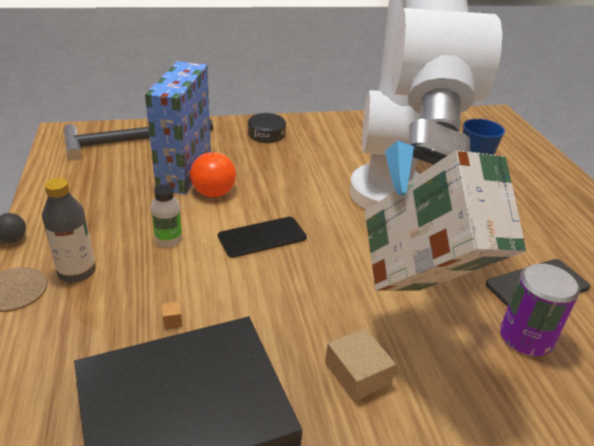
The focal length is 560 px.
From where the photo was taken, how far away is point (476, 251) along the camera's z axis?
55.0 centimetres

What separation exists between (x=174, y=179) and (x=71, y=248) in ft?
0.89

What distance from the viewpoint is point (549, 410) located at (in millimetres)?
703

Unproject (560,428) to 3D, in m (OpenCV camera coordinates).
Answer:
(0.318, 0.249, 0.682)

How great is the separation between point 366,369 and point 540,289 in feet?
0.81

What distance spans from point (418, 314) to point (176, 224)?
40.1 cm

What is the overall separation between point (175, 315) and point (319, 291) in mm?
218

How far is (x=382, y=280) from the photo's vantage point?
2.258 feet

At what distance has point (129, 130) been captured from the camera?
1.19 m

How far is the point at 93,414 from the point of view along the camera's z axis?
0.63m

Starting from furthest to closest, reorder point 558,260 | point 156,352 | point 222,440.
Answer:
point 558,260
point 156,352
point 222,440

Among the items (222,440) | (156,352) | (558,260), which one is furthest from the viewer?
(558,260)

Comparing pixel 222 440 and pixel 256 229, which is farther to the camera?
pixel 256 229

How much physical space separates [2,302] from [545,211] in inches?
36.85

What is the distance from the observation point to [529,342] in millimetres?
755

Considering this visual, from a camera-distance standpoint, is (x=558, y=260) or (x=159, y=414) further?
(x=558, y=260)

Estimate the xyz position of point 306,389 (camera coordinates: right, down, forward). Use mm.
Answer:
(12, 209, 708)

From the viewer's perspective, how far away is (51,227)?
78.2 centimetres

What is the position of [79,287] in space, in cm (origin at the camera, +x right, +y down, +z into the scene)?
(-32.2, 9.6, 83.2)

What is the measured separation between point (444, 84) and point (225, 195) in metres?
0.49

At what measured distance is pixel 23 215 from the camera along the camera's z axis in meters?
0.97

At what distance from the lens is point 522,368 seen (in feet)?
2.47
